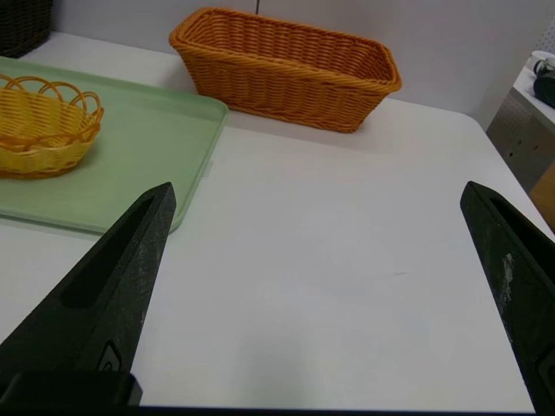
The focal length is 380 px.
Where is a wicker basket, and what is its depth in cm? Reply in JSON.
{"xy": [308, 75], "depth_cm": 43.6}
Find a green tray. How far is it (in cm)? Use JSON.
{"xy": [162, 123], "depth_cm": 45.3}
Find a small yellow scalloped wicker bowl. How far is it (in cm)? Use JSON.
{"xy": [5, 132], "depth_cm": 36.3}
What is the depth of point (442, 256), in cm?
36.0
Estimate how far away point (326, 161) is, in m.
0.453
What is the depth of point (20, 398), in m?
0.054
